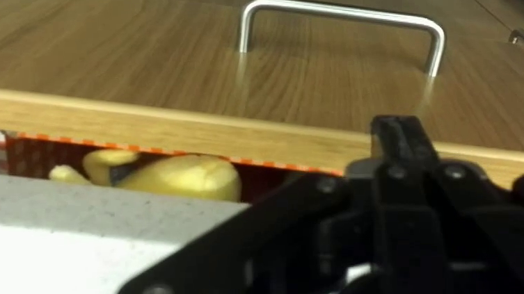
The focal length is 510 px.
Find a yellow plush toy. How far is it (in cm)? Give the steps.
Location: (197, 176)
Edge pixels: (83, 163), (239, 180)
Size in pixels = sqrt((239 - 83)**2 + (180 - 163)**2) = 157 px
Actual size ~ 7.5 cm
Depth = focal length * actual size / size in pixels = 510 * 7.5 / 157 = 24.4 cm
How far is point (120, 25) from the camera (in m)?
0.277
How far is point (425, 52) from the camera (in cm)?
29.4
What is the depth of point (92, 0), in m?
0.309
